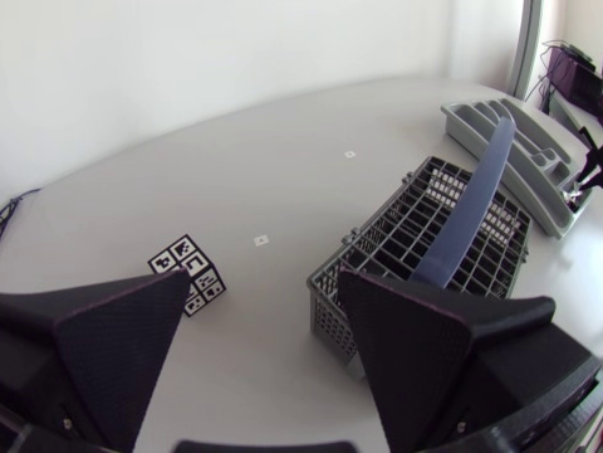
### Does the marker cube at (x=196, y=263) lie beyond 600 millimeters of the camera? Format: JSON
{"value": false}

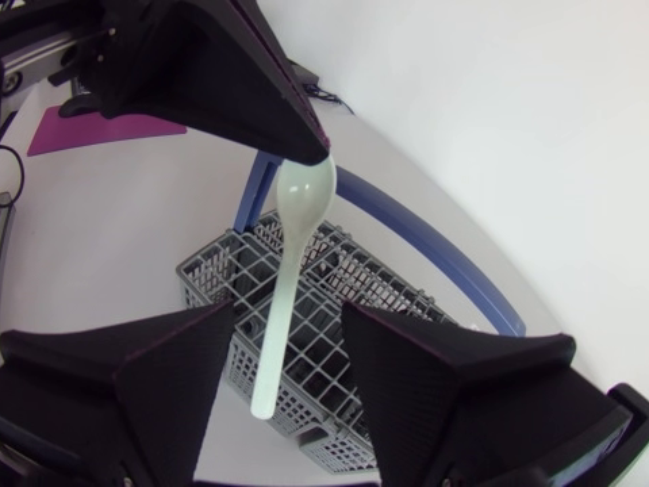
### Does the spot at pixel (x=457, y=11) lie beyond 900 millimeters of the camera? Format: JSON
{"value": false}

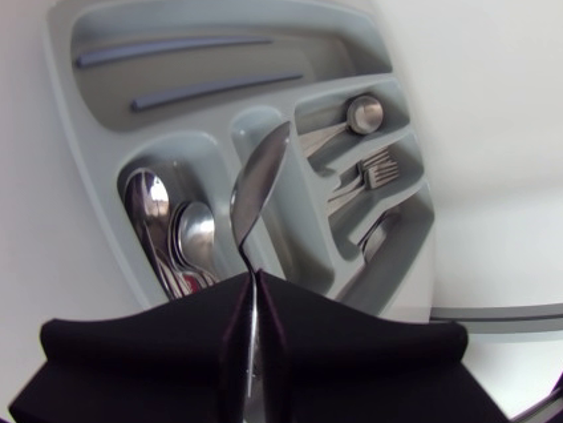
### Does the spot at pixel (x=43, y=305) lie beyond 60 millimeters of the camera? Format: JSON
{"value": true}

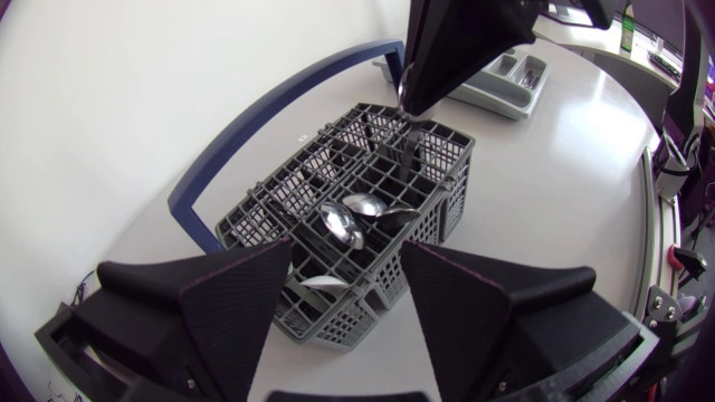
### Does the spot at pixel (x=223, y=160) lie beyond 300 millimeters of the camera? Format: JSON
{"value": false}

